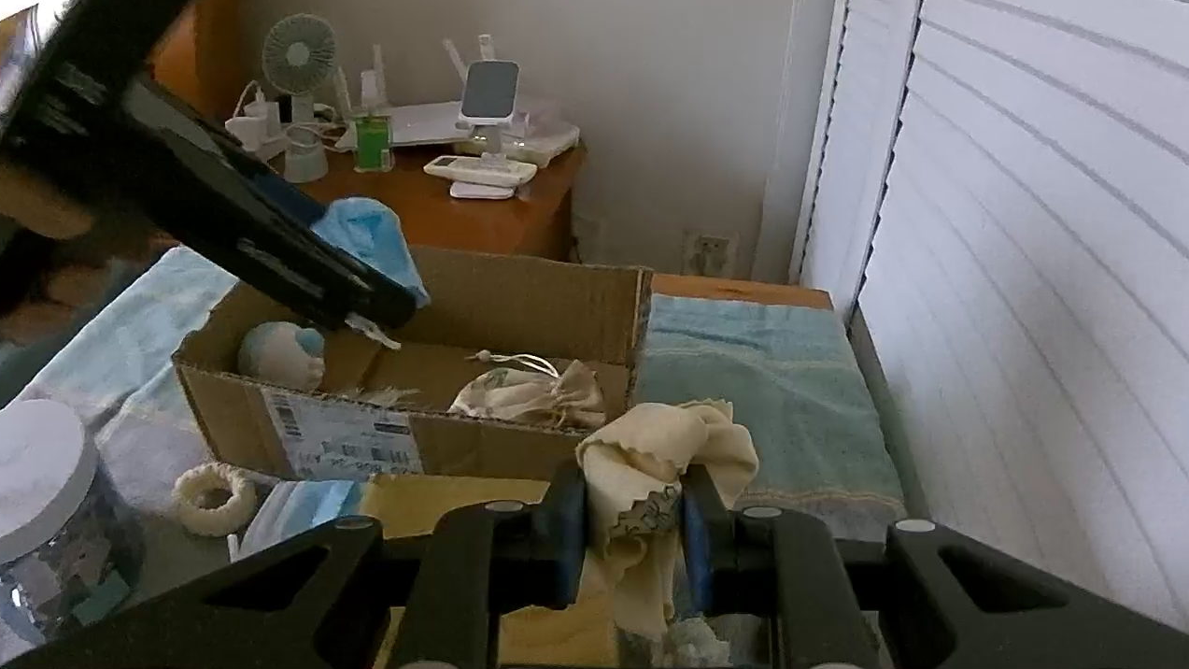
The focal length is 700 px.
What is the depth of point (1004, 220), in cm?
29.5
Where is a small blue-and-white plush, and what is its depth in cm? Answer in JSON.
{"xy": [281, 355], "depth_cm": 33.3}
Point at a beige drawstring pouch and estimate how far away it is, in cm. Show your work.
Pixel: (529, 397)
Endpoints: (457, 395), (602, 395)
Apparent span = 602 - 457 = 145 px
Physical span ≈ 7.4 cm
Distance = focal length × physical span / apparent span = 700 × 7.4 / 145 = 35.7 cm
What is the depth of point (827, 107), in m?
0.888
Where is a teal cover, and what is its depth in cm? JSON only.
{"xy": [753, 369], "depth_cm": 42.9}
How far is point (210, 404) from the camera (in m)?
0.297
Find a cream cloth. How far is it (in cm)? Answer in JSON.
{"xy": [659, 472], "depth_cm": 13.6}
